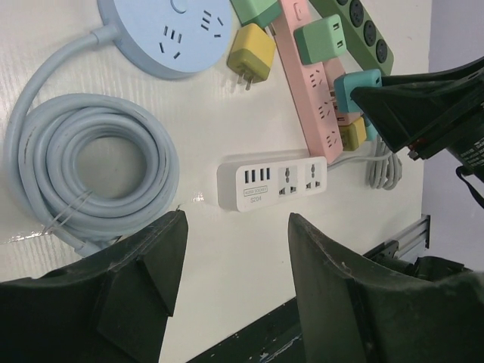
Q1. From the camera's viewpoint, is the gripper to the left of the round blue socket hub? Answer yes or no.
A1. No.

Q2. which direction does the round blue socket hub need to be dragged to reach the white power strip, right or left?
A2. Right.

Q3. To head to the round blue socket hub, should the white power strip move down or up in the image?
A3. Up.

Q4. Does a forward translation of 20 cm carry the gripper's fingertips past the point level with the white power strip? Answer yes or no.
A4. Yes.

Q5. Can you tell me whether moving the gripper 8 cm forward would leave its fingertips short of the round blue socket hub? Answer yes or no.
A5. Yes.

